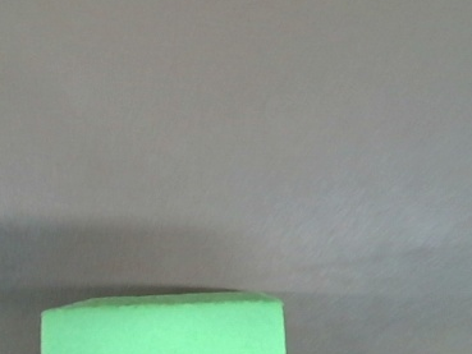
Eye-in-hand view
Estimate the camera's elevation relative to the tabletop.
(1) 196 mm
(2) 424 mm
1
